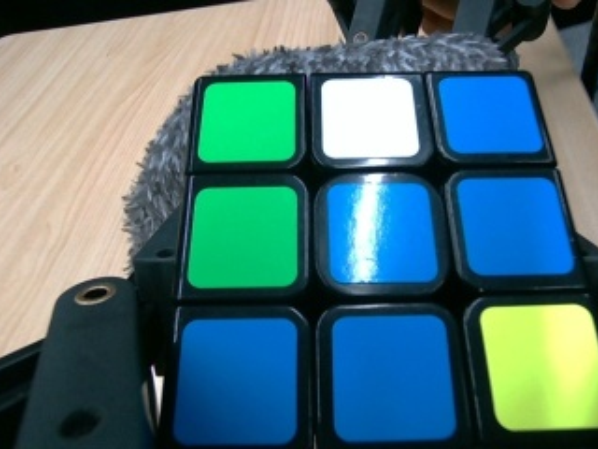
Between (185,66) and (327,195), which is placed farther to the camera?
(185,66)

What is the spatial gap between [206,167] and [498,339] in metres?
0.059

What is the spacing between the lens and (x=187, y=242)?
2.90 inches

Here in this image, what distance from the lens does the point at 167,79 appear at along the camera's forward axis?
369 millimetres

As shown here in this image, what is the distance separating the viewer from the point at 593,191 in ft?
0.684

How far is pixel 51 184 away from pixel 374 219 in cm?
30.9

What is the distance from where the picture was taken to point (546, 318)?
0.063 metres

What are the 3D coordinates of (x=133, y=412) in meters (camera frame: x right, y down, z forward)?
(-0.020, 0.023, 0.050)

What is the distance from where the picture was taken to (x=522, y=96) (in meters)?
0.077

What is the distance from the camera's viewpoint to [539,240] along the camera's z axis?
0.222ft

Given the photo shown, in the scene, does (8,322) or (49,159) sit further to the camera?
(49,159)

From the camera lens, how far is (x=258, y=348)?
6.6 centimetres

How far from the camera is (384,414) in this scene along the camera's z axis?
0.061 meters

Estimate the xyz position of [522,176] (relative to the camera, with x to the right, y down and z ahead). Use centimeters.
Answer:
(4.1, -0.9, 7.2)

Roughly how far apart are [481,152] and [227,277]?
0.169 feet

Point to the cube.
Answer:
[380,253]

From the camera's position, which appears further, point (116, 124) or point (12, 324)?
point (116, 124)
